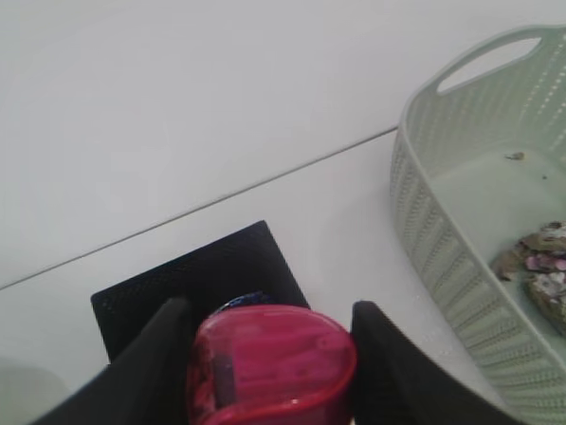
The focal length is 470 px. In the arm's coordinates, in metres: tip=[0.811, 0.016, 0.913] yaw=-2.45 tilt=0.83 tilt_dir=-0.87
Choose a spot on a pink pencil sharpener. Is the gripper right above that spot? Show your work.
Pink pencil sharpener: at (272, 367)
Spot straight below the gripper: (272, 335)
Error right in the picture ~ 0.000 m
Error up in the picture ~ -0.011 m
Picture right, in the arm's axes = (cos(yaw), sin(yaw)) = (cos(-2.45), sin(-2.45)) = (-0.770, -0.638)
Picture up, in the arm's axes = (-sin(yaw), cos(yaw)) = (0.638, -0.770)
Move = error right * picture right + error up * picture up = 0.000 * (-0.770, -0.638) + (-0.011) * (0.638, -0.770) = (-0.007, 0.008) m
Target = tip + move = (0.811, 0.016) + (-0.007, 0.008) = (0.804, 0.024) m
Distance to move = sqrt((-0.007)**2 + 0.008**2) = 0.011 m
Lined up (within 0.02 m)? 0.011 < 0.02, so yes
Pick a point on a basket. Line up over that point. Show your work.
Basket: at (465, 201)
Spot straight below the gripper: (272, 335)
Error right in the picture ~ 0.126 m
Error up in the picture ~ 0.118 m
Picture right, in the arm's axes = (cos(yaw), sin(yaw)) = (cos(-2.45), sin(-2.45)) = (-0.770, -0.638)
Picture up, in the arm's axes = (-sin(yaw), cos(yaw)) = (0.638, -0.770)
Move = error right * picture right + error up * picture up = 0.126 * (-0.770, -0.638) + 0.118 * (0.638, -0.770) = (-0.022, -0.171) m
Target = tip + move = (0.811, 0.016) + (-0.022, -0.171) = (0.789, -0.155) m
Distance to move = sqrt((-0.022)**2 + (-0.171)**2) = 0.172 m
Lined up to begin with (within 0.02 m)? 0.172 >= 0.02, so no
